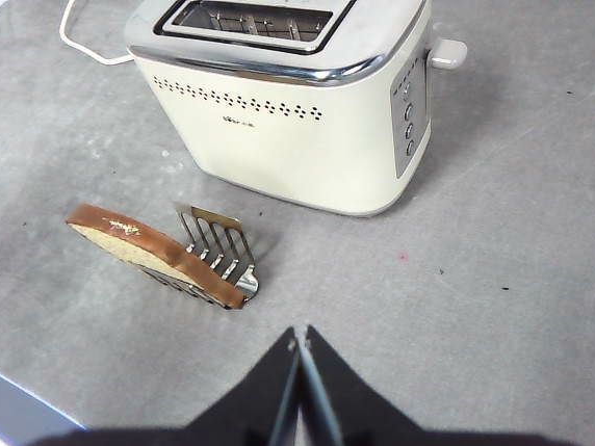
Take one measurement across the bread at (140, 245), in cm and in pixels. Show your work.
True size ≈ 16.6 cm
Edges: (72, 213), (242, 293)
Apparent size = sqrt((242 - 72)^2 + (293 - 213)^2) = 188 px
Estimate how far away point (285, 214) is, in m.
0.503
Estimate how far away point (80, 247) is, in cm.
54.4
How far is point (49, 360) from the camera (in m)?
0.471
